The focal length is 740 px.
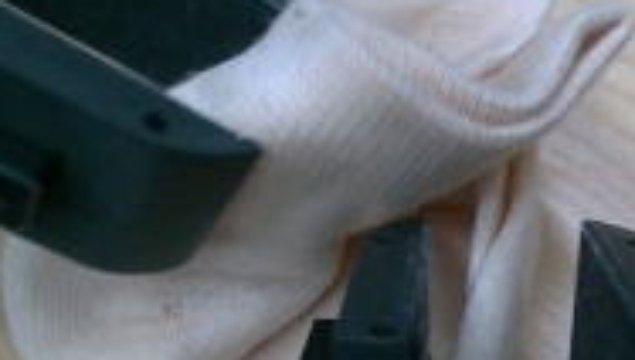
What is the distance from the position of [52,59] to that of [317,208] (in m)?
0.037

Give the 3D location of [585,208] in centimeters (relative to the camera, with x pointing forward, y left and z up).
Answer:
(13.0, -4.9, -0.5)

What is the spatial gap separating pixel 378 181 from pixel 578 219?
55mm

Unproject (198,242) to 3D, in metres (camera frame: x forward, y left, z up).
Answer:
(0.091, 0.014, -0.008)

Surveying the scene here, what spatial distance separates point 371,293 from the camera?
0.254ft

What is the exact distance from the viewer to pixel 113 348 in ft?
0.362

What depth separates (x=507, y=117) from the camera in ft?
0.309

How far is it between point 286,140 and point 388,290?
0.070 ft

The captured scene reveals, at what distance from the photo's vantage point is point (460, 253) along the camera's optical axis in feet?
0.368

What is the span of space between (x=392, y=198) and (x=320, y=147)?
0.46 inches

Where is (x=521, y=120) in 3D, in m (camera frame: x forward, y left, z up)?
(0.096, -0.027, 0.008)

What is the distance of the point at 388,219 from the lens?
9.8cm

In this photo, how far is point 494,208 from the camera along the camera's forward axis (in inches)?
4.11

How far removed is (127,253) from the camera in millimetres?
85

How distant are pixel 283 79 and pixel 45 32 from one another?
0.024m

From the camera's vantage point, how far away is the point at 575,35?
0.103 metres

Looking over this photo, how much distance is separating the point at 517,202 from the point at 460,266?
0.045 feet

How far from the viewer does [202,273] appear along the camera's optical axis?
108 mm
